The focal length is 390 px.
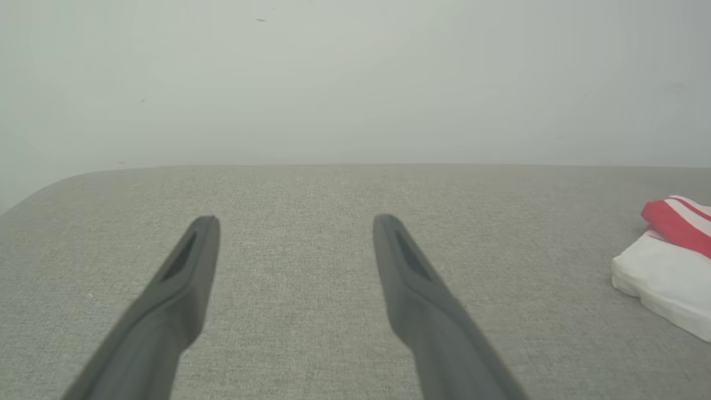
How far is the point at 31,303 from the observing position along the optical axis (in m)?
0.263

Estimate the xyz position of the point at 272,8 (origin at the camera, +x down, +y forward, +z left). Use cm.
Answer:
(-28.3, 56.2, 12.2)

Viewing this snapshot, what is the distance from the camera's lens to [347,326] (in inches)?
10.16

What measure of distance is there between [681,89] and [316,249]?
26.76 inches

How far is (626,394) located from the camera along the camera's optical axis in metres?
0.230

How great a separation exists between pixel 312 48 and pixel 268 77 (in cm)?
8.3

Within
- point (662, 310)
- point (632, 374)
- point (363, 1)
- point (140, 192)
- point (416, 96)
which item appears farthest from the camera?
point (416, 96)

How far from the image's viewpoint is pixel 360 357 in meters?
0.239

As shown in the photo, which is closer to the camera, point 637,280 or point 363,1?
point 637,280

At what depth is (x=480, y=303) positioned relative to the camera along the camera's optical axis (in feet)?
0.921

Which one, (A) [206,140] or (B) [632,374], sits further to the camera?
(A) [206,140]

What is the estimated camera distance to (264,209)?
387mm

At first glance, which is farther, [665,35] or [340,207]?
[665,35]

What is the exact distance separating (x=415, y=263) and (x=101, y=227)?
0.375m

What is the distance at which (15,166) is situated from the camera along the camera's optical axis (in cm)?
65.8

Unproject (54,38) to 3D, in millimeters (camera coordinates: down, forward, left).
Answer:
(-257, 556, 474)

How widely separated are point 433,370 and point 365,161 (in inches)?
24.39

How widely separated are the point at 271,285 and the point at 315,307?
4.0 cm

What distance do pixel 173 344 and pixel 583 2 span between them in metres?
0.705

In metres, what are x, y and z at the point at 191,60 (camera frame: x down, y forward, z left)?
(-0.221, 0.588, 0.258)

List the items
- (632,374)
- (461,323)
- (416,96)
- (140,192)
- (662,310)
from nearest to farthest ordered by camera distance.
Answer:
(461,323) < (632,374) < (662,310) < (140,192) < (416,96)

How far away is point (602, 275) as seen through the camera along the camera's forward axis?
1.026 ft

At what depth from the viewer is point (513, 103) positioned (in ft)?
2.144
